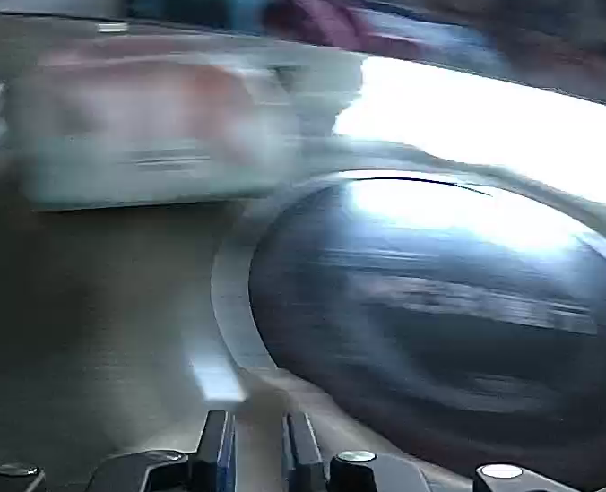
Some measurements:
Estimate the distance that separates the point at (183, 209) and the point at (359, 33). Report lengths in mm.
The distance is about 1237 mm.
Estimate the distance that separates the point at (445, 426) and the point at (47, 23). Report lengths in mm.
The distance is about 497 mm.
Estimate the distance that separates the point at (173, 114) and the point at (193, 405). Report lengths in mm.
The distance is about 145 mm.
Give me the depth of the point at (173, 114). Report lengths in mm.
300 mm, roughly.
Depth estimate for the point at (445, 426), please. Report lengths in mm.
Approximately 227 mm.
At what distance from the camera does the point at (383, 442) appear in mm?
Looks like 217 mm.
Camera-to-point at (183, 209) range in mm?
The depth is 314 mm.
